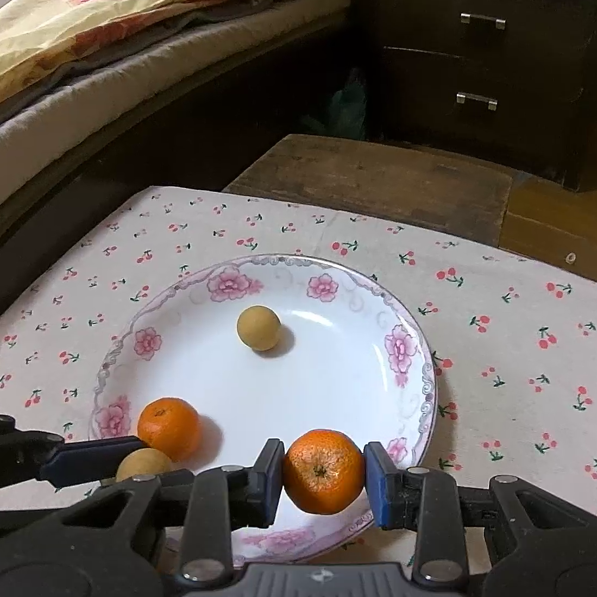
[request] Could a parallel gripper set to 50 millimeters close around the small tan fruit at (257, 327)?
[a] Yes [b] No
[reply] a
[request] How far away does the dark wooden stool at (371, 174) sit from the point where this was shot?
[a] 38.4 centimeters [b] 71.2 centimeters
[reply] a
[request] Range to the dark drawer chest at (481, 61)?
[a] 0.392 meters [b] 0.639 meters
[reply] b
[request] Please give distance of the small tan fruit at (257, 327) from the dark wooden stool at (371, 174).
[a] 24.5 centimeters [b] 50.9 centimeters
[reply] a
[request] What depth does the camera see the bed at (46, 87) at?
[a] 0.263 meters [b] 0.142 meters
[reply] a
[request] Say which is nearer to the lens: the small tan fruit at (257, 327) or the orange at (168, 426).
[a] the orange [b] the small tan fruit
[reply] a
